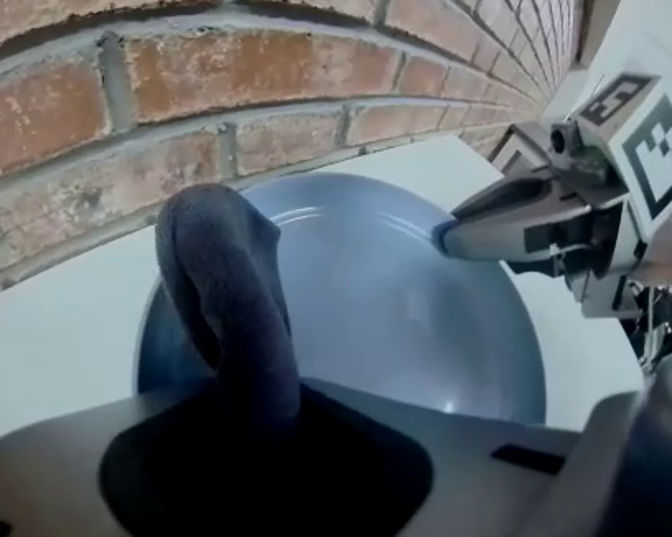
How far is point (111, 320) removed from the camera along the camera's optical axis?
0.353ft

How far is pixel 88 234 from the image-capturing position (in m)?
0.110

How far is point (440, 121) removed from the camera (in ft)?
1.243

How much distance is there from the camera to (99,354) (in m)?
0.097

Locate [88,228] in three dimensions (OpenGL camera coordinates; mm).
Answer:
(-156, 26, -107)

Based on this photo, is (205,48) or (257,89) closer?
(205,48)

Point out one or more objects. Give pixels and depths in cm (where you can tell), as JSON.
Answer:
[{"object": "dark navy cloth", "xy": [223, 280], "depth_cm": 8.0}, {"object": "red brick wall", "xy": [61, 60]}]

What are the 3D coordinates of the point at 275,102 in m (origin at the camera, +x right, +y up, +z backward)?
(-0.036, 0.117, -0.152)

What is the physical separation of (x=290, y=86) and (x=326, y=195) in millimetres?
83

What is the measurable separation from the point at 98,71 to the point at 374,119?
252 millimetres

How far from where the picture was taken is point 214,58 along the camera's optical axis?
0.322ft

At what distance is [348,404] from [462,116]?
1.763 ft

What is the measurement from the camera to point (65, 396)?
0.253 ft

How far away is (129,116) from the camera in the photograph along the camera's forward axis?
8.6 cm

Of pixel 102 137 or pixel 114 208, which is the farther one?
pixel 114 208

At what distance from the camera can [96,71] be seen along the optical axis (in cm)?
5.8

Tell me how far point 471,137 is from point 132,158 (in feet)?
2.399

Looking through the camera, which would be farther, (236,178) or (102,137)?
(236,178)
